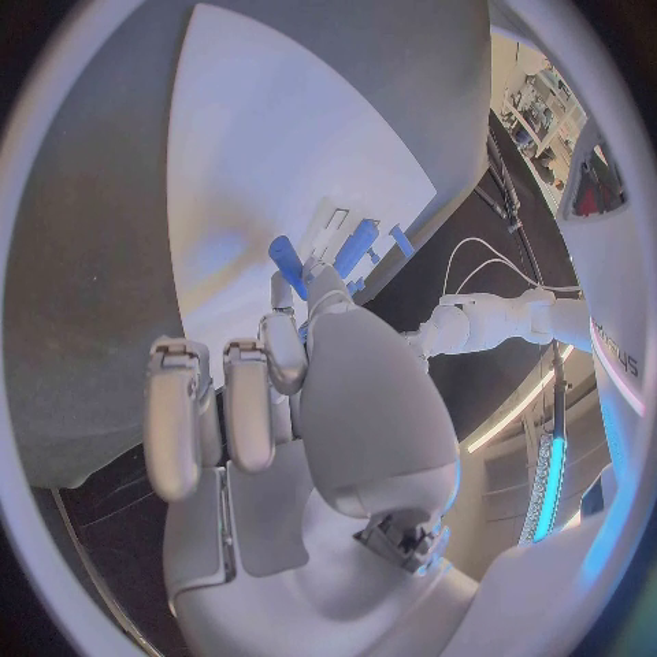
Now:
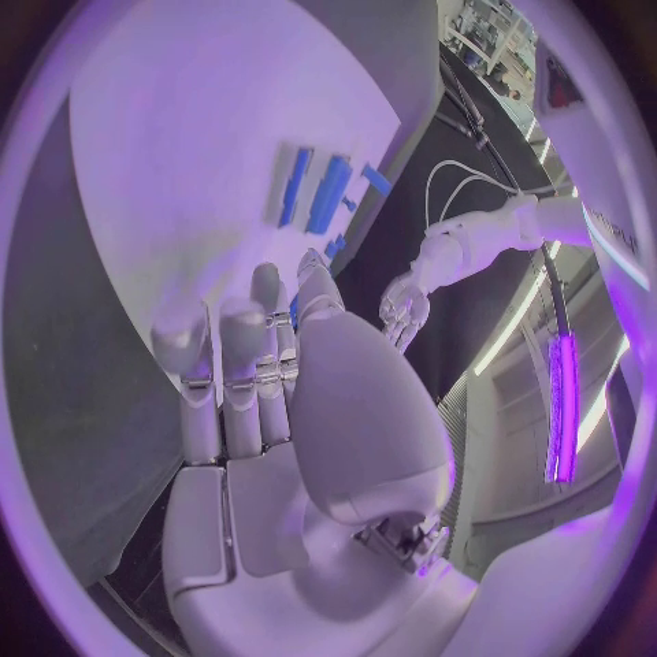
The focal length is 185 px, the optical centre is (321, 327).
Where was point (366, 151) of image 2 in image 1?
[397, 215]
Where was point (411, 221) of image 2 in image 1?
[431, 285]
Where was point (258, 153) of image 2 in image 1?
[304, 203]
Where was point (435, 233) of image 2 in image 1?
[449, 303]
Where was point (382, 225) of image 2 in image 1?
[403, 281]
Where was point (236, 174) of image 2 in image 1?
[284, 214]
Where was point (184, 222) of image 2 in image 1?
[238, 237]
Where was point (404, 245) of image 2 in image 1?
[420, 306]
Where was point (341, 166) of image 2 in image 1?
[370, 228]
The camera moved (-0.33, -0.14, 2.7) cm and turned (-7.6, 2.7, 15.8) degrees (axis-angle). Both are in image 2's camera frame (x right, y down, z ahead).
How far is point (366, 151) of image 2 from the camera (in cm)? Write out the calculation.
Match in image 1: (397, 215)
Lens distortion: too large to triangulate
Estimated depth ~ 19.6 cm
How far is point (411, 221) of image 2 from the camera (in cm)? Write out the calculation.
Match in image 1: (431, 285)
Lens distortion: too large to triangulate
Estimated depth ~ 64.7 cm
